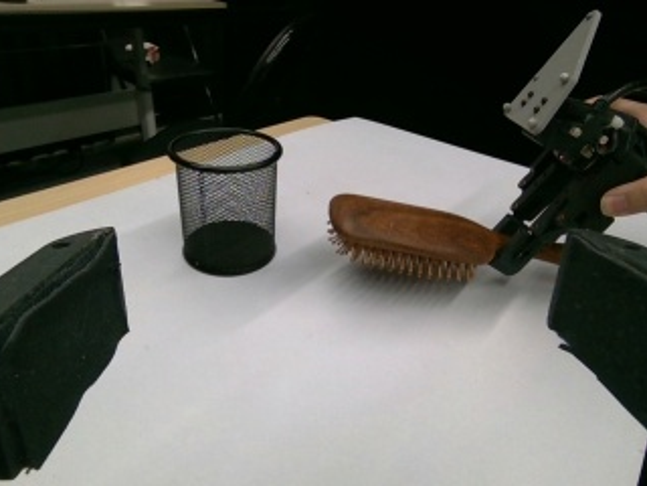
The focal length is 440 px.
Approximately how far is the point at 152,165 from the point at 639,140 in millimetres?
534

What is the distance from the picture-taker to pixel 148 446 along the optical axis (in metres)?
0.236

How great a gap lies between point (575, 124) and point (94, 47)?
7.162ft

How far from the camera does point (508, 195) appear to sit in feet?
1.792

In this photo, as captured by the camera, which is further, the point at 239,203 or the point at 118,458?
the point at 239,203

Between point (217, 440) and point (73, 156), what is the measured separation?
2.245 m

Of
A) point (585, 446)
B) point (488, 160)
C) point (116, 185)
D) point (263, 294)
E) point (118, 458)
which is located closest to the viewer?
point (118, 458)

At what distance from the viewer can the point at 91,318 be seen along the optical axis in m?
0.078

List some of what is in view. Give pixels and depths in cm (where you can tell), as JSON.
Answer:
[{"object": "mesh cup", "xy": [227, 197]}, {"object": "hairbrush", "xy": [411, 237], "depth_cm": 34.0}]

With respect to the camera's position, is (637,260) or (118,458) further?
(118,458)

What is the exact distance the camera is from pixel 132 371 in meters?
0.277

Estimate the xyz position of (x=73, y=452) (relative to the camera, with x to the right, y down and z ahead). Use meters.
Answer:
(-0.134, 0.112, 0.229)

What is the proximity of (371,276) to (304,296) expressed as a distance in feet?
0.214

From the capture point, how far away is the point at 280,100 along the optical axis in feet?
4.289

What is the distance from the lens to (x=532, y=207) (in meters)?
0.369

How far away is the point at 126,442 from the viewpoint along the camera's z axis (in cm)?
23.6

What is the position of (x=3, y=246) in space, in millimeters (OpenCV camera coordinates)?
(-287, 3, 380)

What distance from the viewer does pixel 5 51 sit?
5.517 ft
